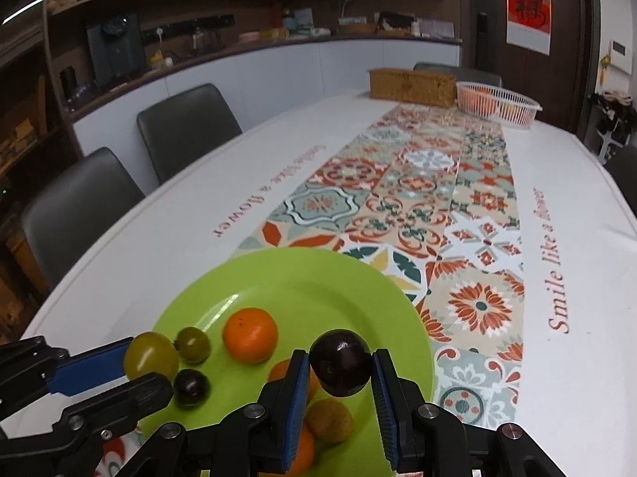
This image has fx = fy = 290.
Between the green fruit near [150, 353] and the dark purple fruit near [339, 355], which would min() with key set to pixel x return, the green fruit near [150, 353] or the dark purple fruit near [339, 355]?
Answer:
the green fruit
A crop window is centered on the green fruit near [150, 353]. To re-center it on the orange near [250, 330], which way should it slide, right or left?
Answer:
right
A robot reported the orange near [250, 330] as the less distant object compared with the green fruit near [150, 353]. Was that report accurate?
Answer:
no
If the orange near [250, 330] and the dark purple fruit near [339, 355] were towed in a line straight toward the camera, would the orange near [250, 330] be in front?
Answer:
no
